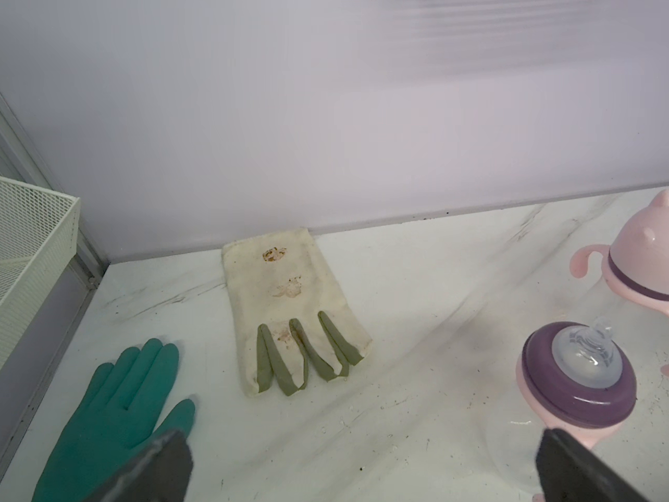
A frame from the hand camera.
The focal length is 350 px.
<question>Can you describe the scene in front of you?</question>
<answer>I see a white, marble-patterned surface against a plain pale wall. A teal glove and a stained cream glove with green strips between its fingers lie on the left and in the middle, and two baby bottles with pink and purple parts stand on the right. Part of a white mesh basket or rack shows at the left edge, and dark, blurry gripper tips show at the bottom.</answer>
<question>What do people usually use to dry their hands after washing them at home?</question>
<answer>A towel</answer>
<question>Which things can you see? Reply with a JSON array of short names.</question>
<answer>["teal glove", "cream and green glove", "baby bottle with purple collar", "baby bottle with pink cap", "white mesh basket or rack", "white marbled surface", "pale wall", "gripper fingers"]</answer>
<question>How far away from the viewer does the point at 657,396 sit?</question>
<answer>0.325 m</answer>
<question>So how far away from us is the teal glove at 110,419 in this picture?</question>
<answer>0.361 m</answer>
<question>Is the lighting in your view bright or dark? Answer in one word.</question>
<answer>Bright</answer>
